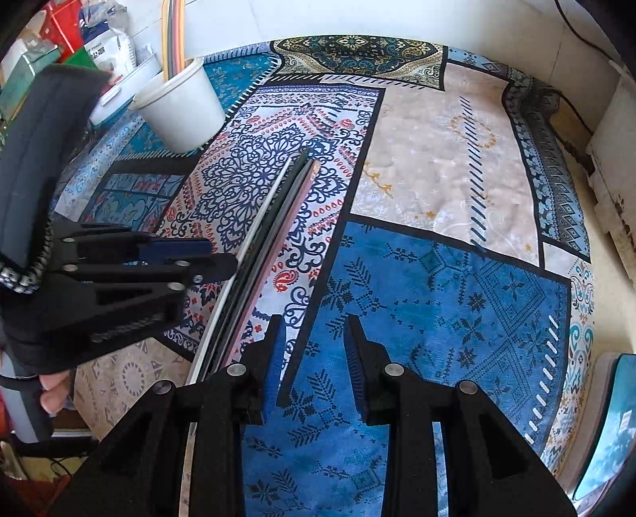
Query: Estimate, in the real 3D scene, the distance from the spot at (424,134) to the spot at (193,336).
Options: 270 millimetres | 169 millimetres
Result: 270 millimetres
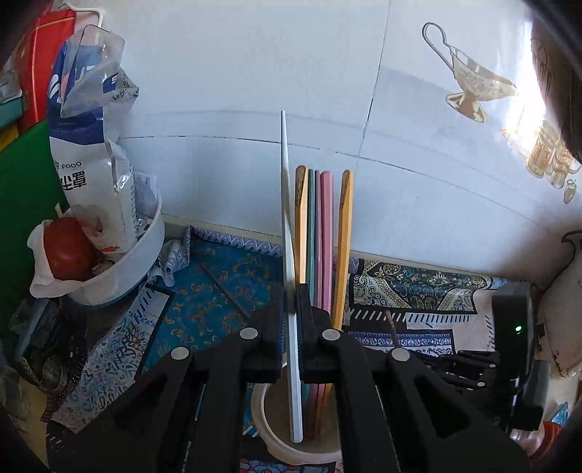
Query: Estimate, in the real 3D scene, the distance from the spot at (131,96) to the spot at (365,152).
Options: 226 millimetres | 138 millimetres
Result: 226 millimetres
